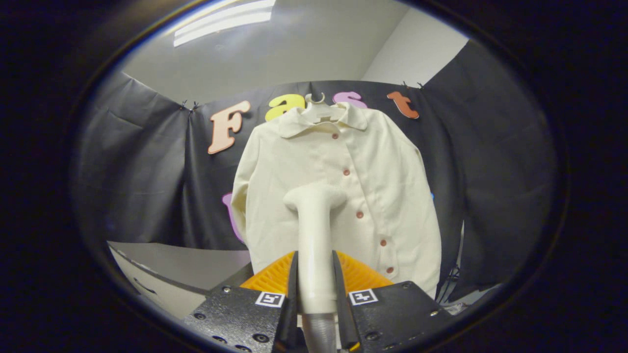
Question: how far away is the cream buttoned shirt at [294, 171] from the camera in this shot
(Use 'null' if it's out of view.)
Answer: 32.9 cm

